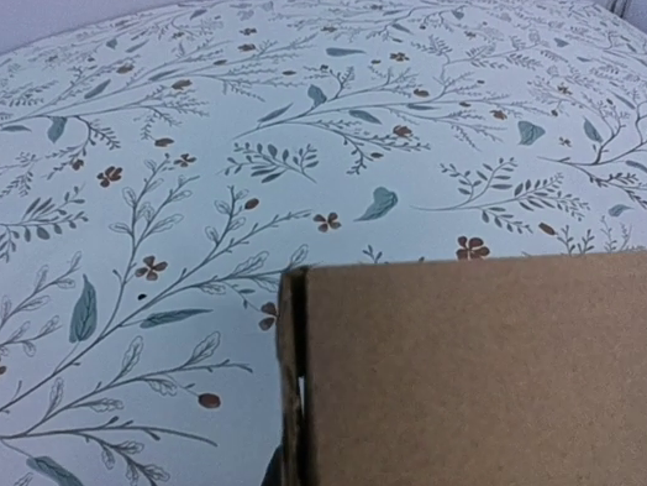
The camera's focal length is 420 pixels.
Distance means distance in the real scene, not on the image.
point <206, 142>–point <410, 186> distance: 119 mm
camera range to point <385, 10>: 395 mm
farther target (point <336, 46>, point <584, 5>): Point <584, 5>
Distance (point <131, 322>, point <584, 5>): 745 mm
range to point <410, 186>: 213 mm
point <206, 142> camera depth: 237 mm
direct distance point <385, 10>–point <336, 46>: 118 mm
